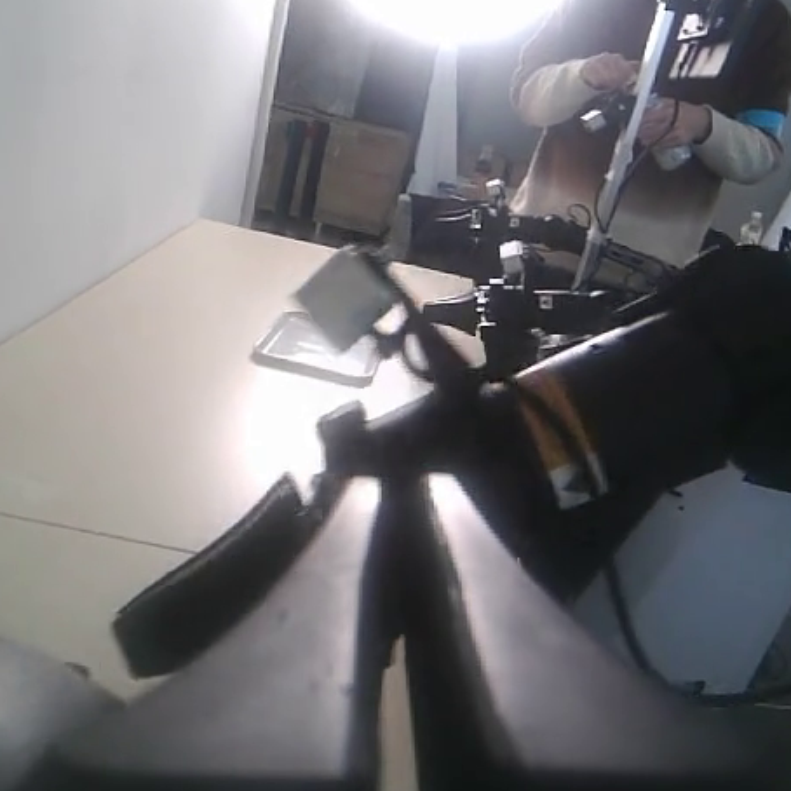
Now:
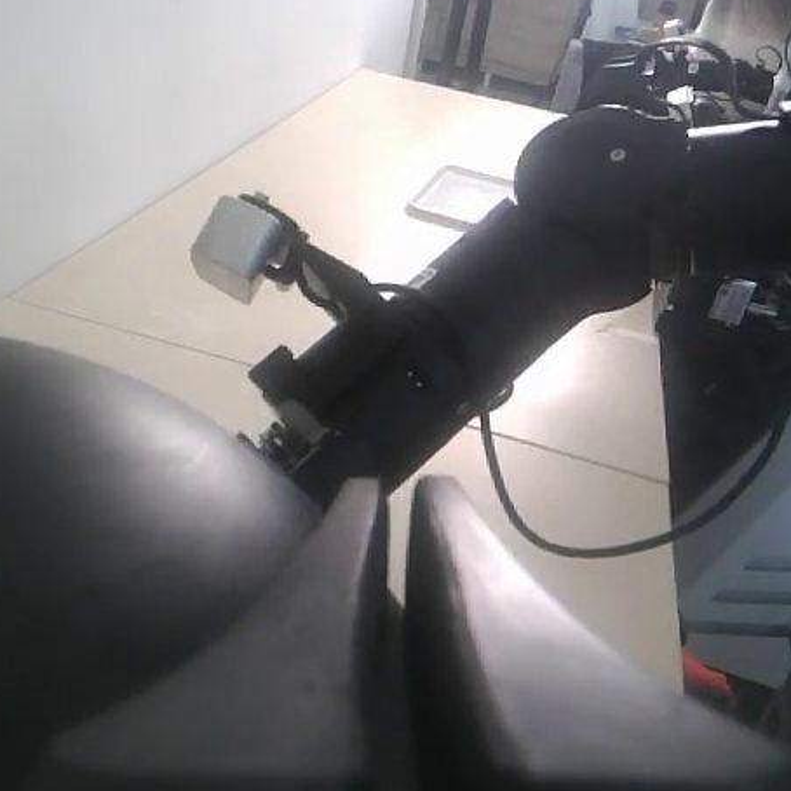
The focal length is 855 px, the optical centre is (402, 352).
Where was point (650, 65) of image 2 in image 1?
[477, 219]
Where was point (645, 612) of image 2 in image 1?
hidden
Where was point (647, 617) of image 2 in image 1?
hidden
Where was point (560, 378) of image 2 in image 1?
hidden
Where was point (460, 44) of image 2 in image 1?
[294, 196]
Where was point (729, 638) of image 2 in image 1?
hidden
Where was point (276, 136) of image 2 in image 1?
[111, 286]
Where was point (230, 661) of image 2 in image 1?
on the gripper
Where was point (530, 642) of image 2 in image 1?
on the gripper
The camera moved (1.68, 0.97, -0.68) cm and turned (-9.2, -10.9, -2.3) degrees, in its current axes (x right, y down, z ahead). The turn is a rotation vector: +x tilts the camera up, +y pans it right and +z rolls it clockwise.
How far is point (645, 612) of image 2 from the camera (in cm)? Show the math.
In image 1: hidden, so can't triangulate
Depth by eye ~ 59.3 cm
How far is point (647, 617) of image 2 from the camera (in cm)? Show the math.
In image 1: hidden, so can't triangulate
Depth by eye ~ 58.8 cm
